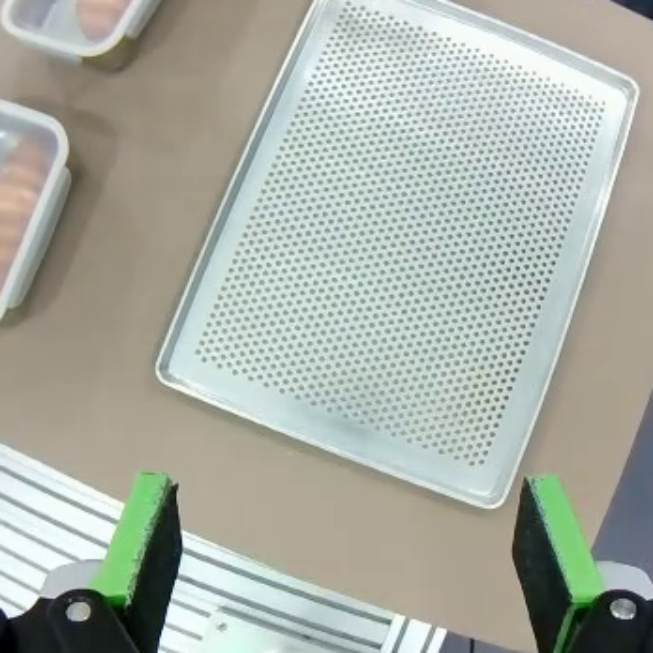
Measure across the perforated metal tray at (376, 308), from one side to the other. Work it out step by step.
True size ≈ 30.7 cm
Edges: (238, 167), (574, 299)
Size in the image = √((574 - 238)² + (299 - 167)²) = 361 px
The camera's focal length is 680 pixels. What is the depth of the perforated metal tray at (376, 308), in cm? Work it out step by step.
Distance = focal length · true size / size in the image = 680 · 30.7 / 361 = 57.8 cm
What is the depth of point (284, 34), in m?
0.58
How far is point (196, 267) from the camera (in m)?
0.55
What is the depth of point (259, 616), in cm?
66.3
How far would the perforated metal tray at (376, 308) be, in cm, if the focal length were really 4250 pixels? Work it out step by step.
Distance = focal length · true size / size in the image = 4250 · 30.7 / 361 = 361.4 cm
